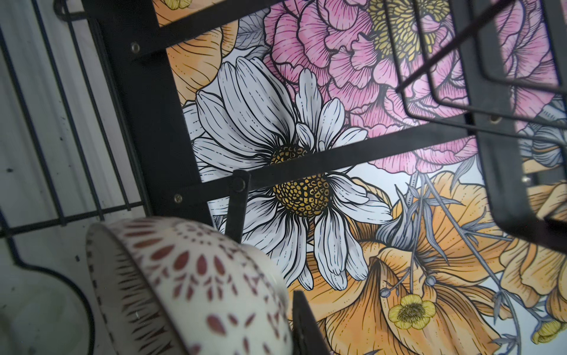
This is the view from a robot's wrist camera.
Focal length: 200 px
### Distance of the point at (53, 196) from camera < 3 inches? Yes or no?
no

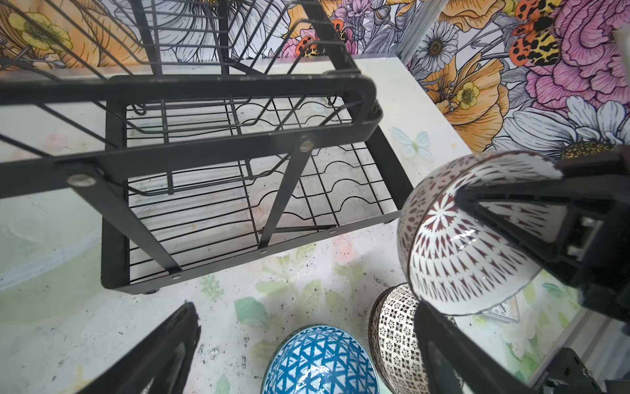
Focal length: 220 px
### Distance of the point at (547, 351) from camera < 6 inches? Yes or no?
no

